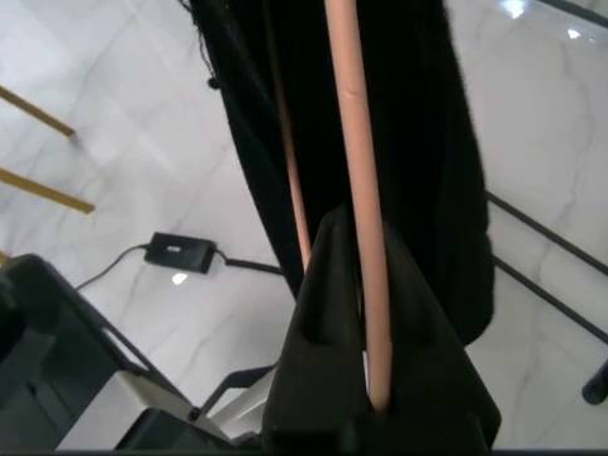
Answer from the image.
Operator: Depth-wise, the surface at (210, 308) or the surface at (511, 304): which comes first? Tell me briefly.
Robot: The surface at (511, 304) is closest.
Operator: Depth-wise, the surface at (12, 280) or the surface at (88, 132): which comes first? Tell me briefly.
Robot: The surface at (12, 280) is closest.
Operator: Depth-wise, the surface at (79, 126) or the surface at (513, 118): which comes first? Tell me briefly.
Robot: The surface at (513, 118) is closest.
Operator: More than 2 ft between the camera and the surface at (272, 326)?
Robot: yes
Operator: Calculate the distance from the surface at (511, 304) to the surface at (79, 126). A rough figure will do. Tell me briefly.
Robot: I get 6 ft.
